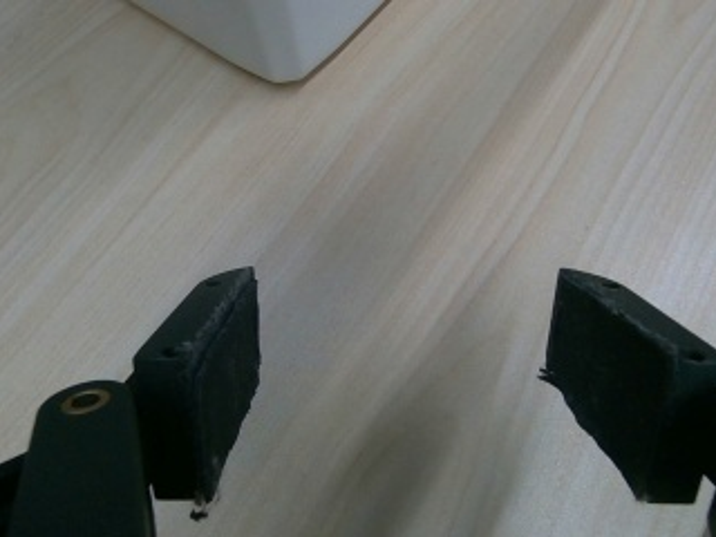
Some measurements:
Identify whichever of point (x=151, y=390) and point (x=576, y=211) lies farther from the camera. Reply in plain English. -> As for point (x=151, y=390) and point (x=576, y=211), the farther away is point (x=576, y=211).
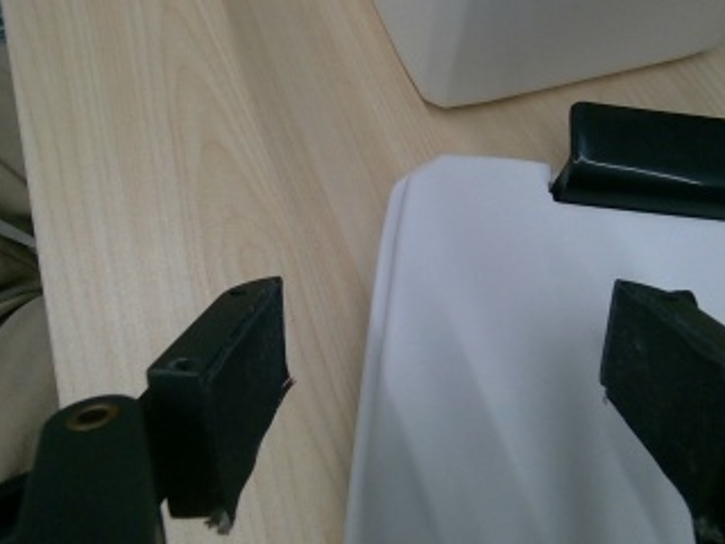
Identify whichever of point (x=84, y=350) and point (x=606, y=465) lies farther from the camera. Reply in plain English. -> As for point (x=84, y=350) and point (x=606, y=465), the farther away is point (x=84, y=350).
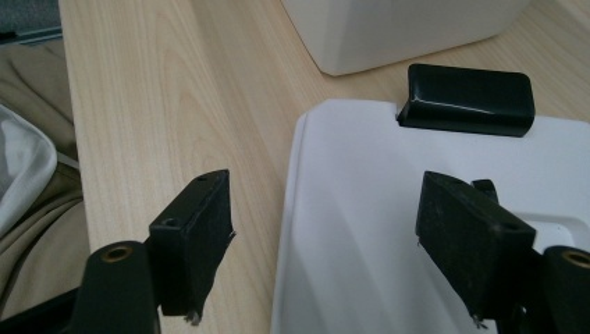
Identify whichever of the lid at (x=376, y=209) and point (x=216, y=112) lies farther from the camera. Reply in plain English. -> As for the lid at (x=376, y=209) and point (x=216, y=112), the farther away is point (x=216, y=112).
